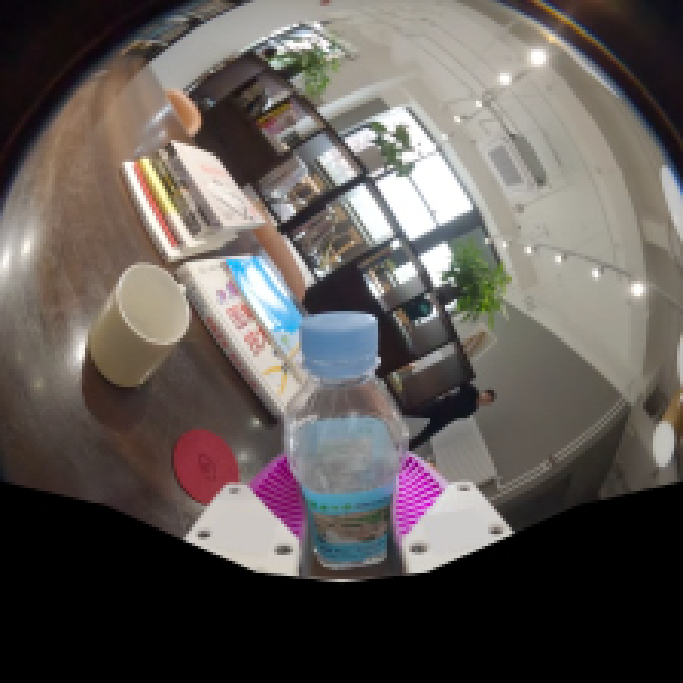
Prompt: is the camera less than 0.66 meters away from the point at 318,254
Yes or no?
Response: no

Prompt: Does the point at 477,227 appear closer to the camera than the point at 227,150 in this picture? Yes or no?
Response: no

Prompt: Is the point at 346,437 set back farther from the camera than the point at 254,309? Yes or no?
Response: no

